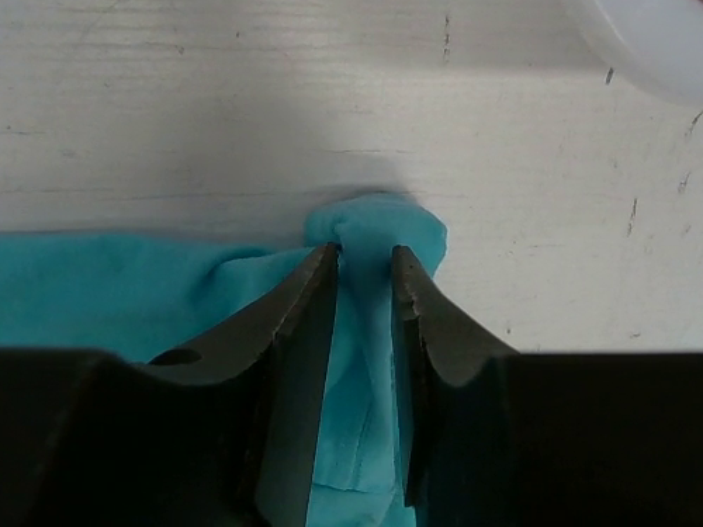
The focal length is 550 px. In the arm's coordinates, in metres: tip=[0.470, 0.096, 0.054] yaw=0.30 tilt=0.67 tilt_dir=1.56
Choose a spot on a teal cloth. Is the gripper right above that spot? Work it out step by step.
Teal cloth: at (124, 294)
Spot straight below the gripper: (356, 248)
Gap right in the image ~ -0.066 m
Gap up in the image ~ -0.013 m
Image right, in the arm's axes = (cos(yaw), sin(yaw)) = (cos(0.30), sin(0.30)) = (0.955, 0.296)
Image up, in the arm's axes = (-sin(yaw), cos(yaw)) = (-0.296, 0.955)
Move = gap right * image right + gap up * image up = -0.066 * (0.955, 0.296) + (-0.013) * (-0.296, 0.955) = (-0.059, -0.032) m
Target = tip + move = (0.470, 0.096) + (-0.059, -0.032) = (0.411, 0.064) m
Length of the move = sqrt((-0.059)**2 + (-0.032)**2) = 0.067 m
Lined up (within 0.02 m)? 0.067 >= 0.02, so no
